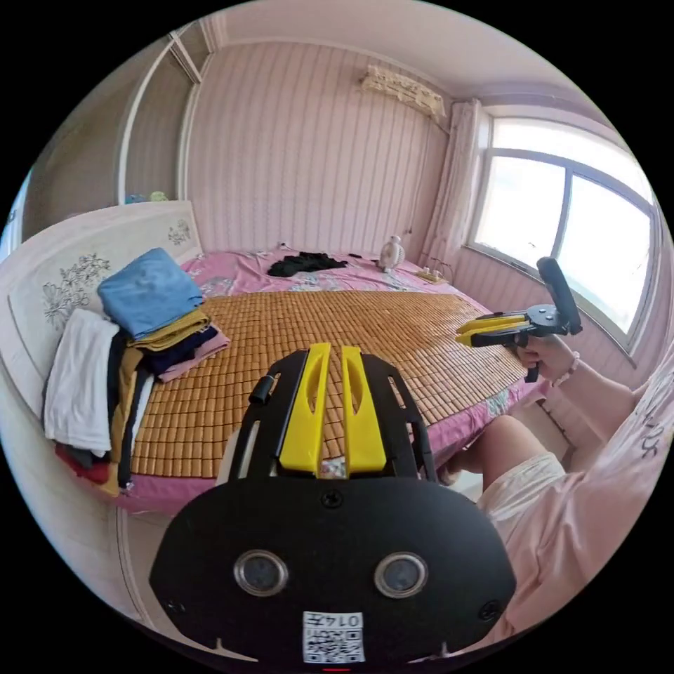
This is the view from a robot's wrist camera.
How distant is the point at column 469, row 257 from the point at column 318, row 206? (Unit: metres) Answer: About 2.00 m.
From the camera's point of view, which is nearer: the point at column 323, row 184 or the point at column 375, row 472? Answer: Closer: the point at column 375, row 472
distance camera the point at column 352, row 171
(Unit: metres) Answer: It's 1.77 m away.
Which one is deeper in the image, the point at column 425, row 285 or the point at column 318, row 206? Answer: The point at column 318, row 206.
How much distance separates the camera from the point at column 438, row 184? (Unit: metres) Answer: I'd say 2.05 m.
